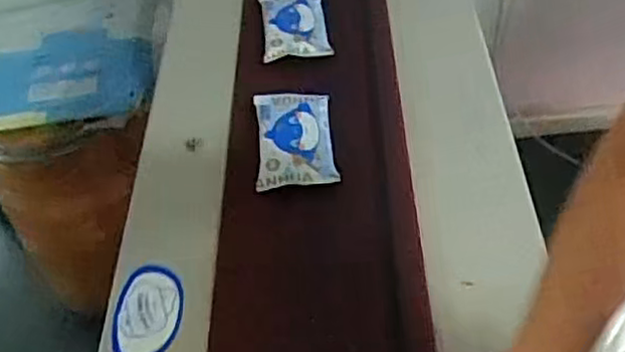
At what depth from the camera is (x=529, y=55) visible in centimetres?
170.4

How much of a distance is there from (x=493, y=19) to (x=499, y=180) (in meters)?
0.541

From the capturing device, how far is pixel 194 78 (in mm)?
1252

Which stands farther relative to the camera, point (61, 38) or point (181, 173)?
point (61, 38)

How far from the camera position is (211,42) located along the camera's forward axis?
119.3 cm

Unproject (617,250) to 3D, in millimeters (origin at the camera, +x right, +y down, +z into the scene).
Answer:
(195, 47, 452)

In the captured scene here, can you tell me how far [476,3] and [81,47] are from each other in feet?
2.772

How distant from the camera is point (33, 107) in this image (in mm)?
1201

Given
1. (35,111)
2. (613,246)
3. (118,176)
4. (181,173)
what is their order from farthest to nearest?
1. (118,176)
2. (35,111)
3. (181,173)
4. (613,246)

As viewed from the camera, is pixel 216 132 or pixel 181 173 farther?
pixel 216 132

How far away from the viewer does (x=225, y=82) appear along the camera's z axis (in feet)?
4.196

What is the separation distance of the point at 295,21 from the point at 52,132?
54.9cm

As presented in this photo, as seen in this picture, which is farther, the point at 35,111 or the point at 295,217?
the point at 35,111

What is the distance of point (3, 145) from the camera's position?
120.6cm

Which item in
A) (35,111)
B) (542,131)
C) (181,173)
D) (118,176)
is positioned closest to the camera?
(181,173)

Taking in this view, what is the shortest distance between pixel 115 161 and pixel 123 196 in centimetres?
11.6

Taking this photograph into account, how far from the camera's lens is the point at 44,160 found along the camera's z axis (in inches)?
49.30

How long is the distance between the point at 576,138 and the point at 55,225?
1.358 metres

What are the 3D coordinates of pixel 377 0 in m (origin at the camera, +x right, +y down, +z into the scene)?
(0.121, -0.329, 1.284)

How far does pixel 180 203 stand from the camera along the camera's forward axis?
75.2 centimetres

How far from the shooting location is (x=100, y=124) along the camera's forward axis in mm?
1233

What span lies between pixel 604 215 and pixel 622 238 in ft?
0.067

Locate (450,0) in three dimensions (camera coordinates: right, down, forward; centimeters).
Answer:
(29.3, -37.3, 145.6)
